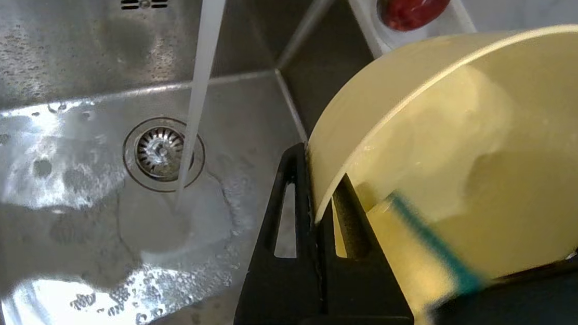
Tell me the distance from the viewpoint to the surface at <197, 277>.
46.0 cm.
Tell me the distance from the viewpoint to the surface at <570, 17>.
36.0 cm.
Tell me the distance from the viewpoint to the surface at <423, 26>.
43.3 cm.
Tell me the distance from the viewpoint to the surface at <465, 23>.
42.3 cm.
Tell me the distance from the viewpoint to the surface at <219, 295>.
46.3 cm.
